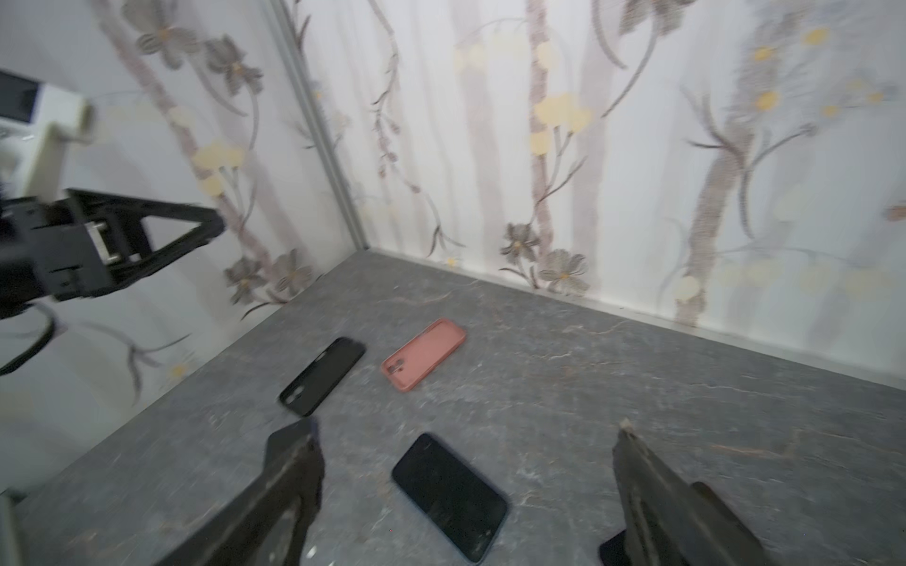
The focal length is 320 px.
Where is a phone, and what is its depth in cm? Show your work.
Location: (448, 490)
Edges: (404, 454), (494, 536)
Apparent size = √((494 - 404)² + (536 - 454)²) = 122 px
Physical size ≈ 14.2 cm
Distance = focal length · physical size / apparent size = 320 · 14.2 / 122 = 37.2 cm
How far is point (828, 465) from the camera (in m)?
0.357
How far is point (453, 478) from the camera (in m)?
0.399
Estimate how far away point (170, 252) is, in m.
0.246
